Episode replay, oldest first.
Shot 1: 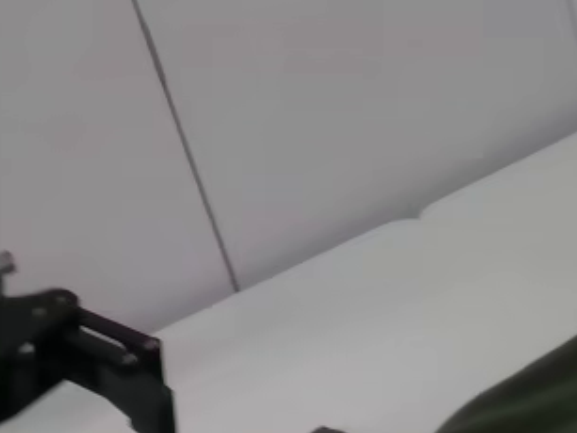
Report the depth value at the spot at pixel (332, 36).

94 centimeters.

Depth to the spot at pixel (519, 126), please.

103 centimeters.

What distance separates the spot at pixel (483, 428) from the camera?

59 centimeters.

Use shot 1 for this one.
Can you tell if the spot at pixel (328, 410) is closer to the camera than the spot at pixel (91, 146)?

Yes.

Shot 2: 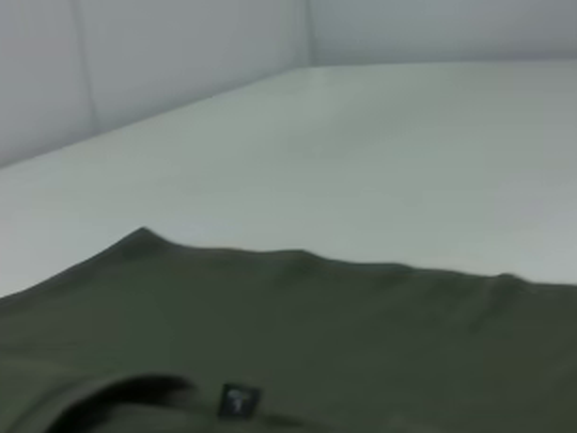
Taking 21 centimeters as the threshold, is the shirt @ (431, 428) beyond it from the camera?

Yes.

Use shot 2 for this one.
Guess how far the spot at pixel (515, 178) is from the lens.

82 centimeters.

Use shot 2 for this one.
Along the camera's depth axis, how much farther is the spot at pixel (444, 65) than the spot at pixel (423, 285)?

73 centimeters.

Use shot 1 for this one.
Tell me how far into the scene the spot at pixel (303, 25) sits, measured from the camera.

93 centimeters.

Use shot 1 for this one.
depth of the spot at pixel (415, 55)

98 centimeters.

